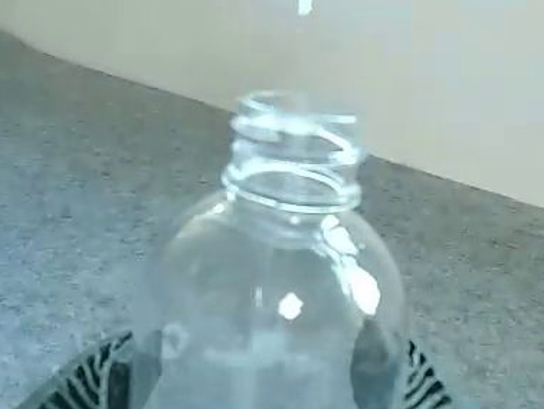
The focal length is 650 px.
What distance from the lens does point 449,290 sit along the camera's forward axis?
36.5 centimetres

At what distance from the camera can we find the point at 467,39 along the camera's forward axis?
1.451 feet

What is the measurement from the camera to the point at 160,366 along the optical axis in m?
0.099

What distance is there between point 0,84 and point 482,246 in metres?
0.446

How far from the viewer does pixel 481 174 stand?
1.547 ft

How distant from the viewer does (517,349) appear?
327 millimetres

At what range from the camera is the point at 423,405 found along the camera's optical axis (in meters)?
0.097

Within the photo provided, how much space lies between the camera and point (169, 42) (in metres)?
0.585

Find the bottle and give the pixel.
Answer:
(262, 316)

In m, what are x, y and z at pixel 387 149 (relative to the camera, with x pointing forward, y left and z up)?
(0.504, -0.089, 0.043)

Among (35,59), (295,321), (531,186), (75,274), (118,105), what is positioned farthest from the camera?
(35,59)

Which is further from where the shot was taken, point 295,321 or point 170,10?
point 170,10

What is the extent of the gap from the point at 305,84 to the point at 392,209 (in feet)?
0.459

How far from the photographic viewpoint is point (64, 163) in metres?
0.467

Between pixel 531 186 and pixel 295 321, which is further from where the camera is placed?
pixel 531 186

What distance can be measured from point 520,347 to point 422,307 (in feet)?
0.167

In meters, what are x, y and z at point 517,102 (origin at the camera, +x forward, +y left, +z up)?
(0.440, -0.162, 0.067)

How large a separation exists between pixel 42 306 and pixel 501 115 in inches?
12.53
